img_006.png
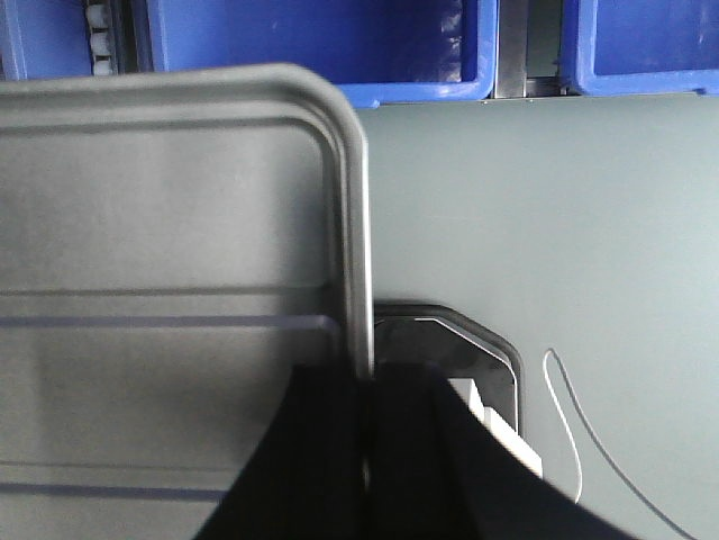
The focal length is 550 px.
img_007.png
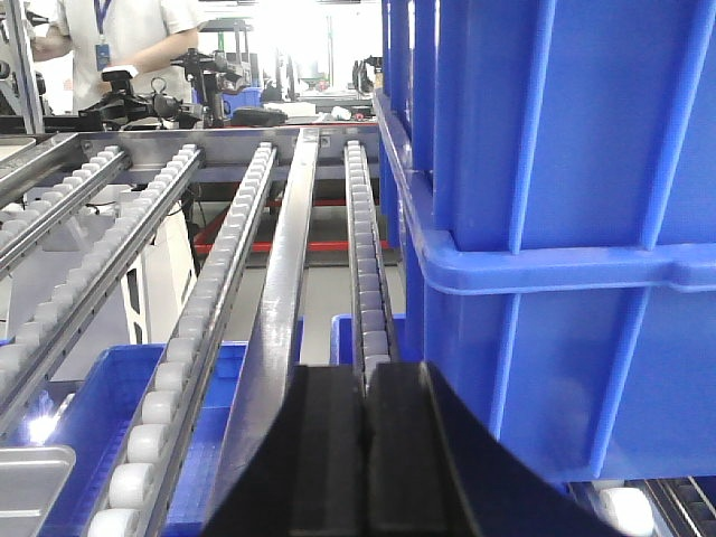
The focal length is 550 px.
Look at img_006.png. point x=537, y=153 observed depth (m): 1.017
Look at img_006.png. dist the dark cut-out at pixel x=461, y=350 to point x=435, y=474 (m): 0.889
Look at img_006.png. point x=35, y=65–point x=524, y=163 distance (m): 0.745
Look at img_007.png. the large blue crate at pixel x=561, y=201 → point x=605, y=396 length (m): 0.117
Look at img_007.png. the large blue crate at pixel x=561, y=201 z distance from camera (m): 0.255
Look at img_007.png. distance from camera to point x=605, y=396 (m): 0.299
